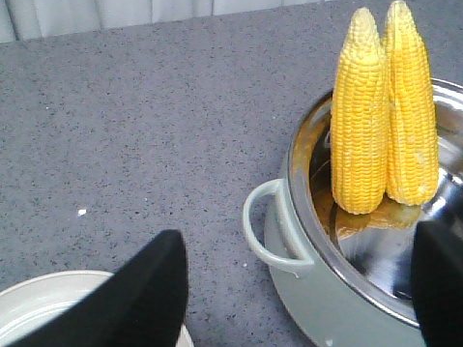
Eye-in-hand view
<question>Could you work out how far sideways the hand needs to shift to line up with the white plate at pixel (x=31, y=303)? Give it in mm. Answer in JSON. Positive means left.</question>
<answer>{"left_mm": 202}</answer>
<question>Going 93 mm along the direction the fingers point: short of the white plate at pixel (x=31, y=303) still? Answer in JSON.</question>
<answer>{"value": true}</answer>
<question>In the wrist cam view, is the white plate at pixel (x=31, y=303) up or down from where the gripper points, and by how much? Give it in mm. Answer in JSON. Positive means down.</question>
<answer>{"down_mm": 183}</answer>
